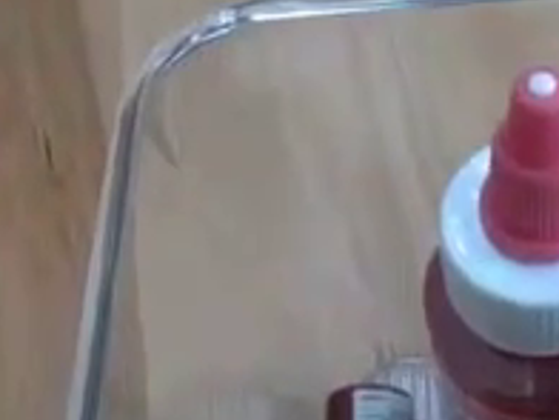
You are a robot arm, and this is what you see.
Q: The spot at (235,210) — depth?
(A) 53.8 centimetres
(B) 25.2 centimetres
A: (B)
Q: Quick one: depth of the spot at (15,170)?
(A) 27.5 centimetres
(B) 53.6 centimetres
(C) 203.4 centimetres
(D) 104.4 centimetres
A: (A)
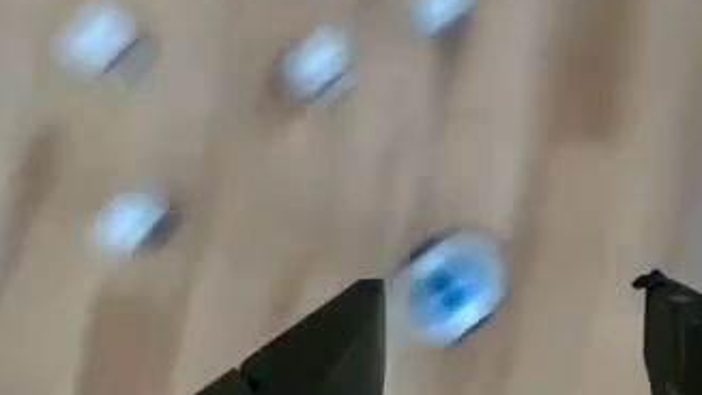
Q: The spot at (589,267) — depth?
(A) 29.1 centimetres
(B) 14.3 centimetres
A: (A)
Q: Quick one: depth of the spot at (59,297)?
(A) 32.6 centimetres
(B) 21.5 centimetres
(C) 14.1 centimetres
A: (A)
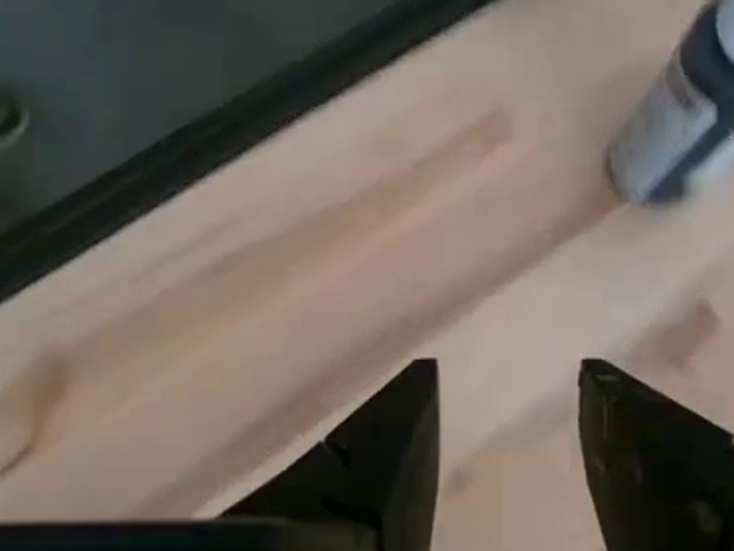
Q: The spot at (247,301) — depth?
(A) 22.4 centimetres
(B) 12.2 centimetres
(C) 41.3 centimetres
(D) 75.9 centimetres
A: (A)
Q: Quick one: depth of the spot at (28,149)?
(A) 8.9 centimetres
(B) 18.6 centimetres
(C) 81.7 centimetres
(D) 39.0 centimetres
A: (C)
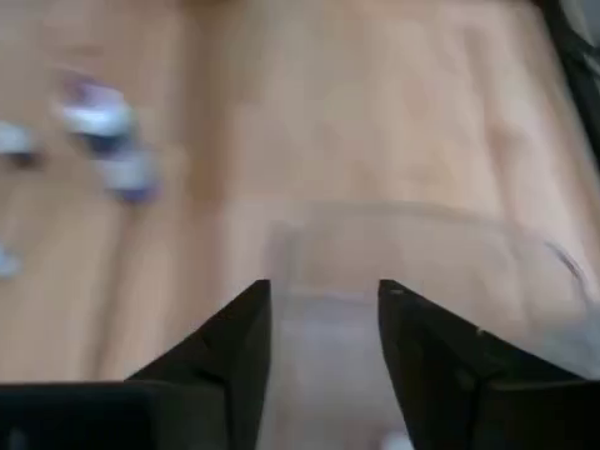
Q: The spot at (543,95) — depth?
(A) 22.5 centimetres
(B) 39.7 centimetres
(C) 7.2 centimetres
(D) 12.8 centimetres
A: (B)
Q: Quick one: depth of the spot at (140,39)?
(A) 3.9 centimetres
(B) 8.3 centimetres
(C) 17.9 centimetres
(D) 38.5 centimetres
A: (D)
